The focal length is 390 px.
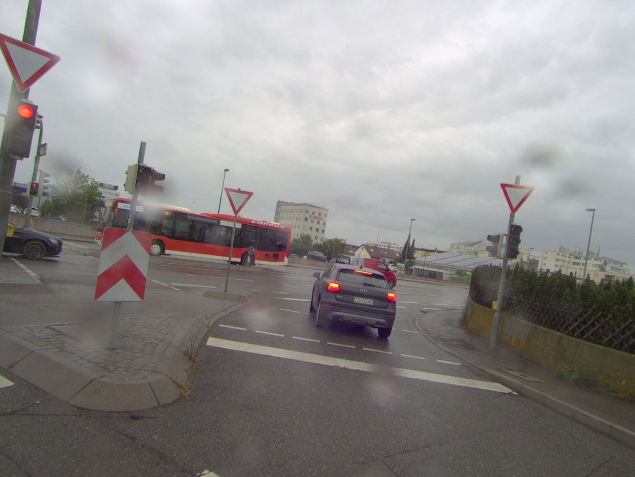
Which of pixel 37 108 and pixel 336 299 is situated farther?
pixel 336 299

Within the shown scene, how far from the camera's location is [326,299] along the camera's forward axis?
8496mm

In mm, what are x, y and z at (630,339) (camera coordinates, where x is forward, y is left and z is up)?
(6457, -5381, -1664)

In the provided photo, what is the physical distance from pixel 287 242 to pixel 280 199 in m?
17.1

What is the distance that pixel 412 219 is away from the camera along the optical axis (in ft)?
175

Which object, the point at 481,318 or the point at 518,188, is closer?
the point at 518,188

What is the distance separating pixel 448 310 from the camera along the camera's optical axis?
1960cm

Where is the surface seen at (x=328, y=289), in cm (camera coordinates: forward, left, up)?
(858, -24, -109)

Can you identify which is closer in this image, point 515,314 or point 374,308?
point 374,308

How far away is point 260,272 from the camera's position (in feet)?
78.3

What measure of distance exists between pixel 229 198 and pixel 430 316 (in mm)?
9250

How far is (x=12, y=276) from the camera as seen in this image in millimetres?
8649

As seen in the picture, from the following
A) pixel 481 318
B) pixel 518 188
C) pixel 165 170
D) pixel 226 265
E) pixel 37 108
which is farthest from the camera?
pixel 226 265

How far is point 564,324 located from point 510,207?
309 cm

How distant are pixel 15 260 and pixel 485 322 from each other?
47.8 ft

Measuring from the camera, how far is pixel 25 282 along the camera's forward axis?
26.8ft

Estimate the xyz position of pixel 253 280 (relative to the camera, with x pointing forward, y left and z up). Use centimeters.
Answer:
(1858, 303, -191)

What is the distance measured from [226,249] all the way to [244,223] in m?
2.11

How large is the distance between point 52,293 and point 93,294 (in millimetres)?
829

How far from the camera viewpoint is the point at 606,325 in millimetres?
6941

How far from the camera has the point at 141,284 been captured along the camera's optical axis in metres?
4.38

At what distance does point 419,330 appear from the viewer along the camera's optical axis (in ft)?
37.6

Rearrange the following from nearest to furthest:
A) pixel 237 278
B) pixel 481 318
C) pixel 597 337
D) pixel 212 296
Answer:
pixel 597 337
pixel 212 296
pixel 481 318
pixel 237 278
